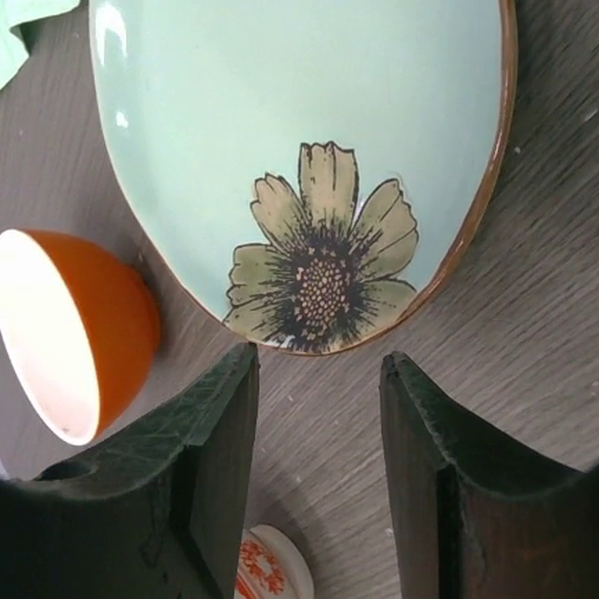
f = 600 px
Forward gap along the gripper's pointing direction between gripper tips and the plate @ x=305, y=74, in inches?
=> approx. 4.2 in
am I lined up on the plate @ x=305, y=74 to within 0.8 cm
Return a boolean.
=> false
